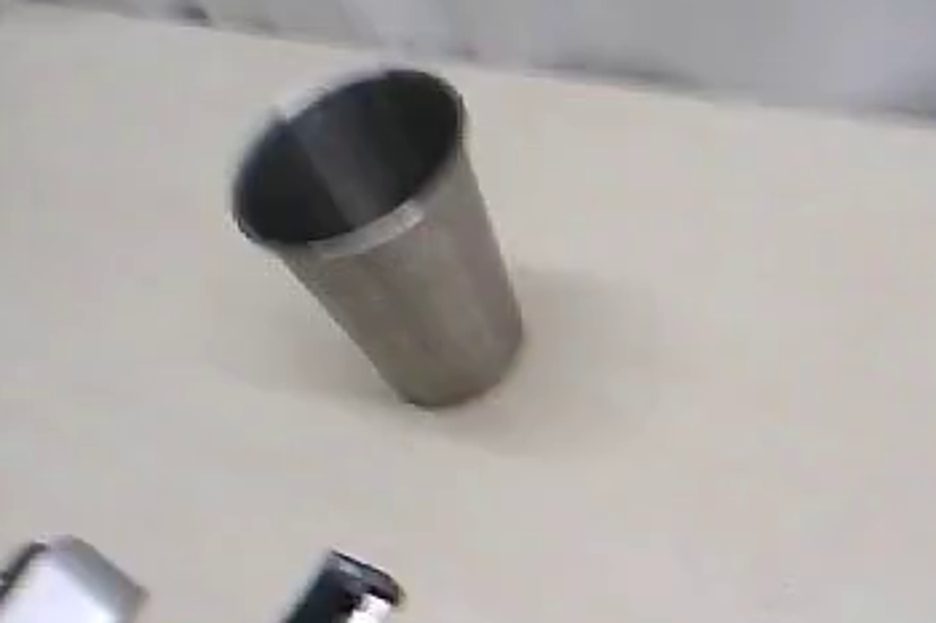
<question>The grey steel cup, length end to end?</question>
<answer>A ruler laid along the grey steel cup would read about 123 mm.</answer>
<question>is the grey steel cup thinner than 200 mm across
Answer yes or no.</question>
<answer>Yes</answer>
